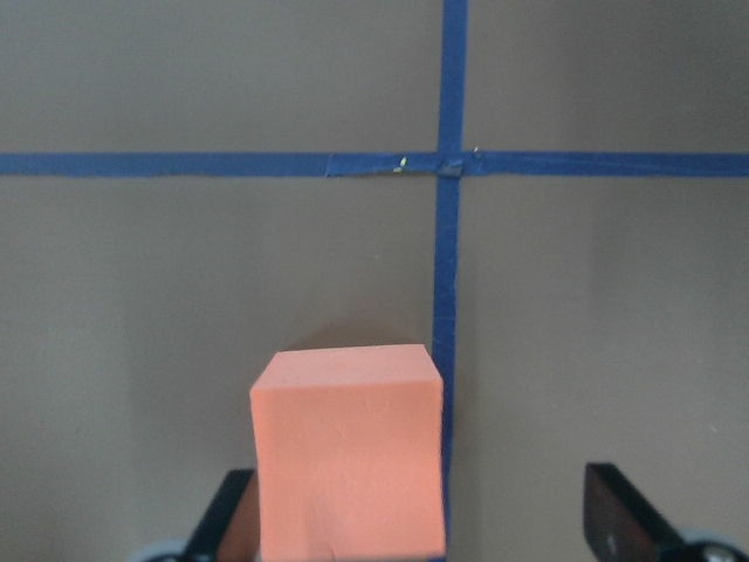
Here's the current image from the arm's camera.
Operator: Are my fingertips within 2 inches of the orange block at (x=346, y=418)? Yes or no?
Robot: Yes.
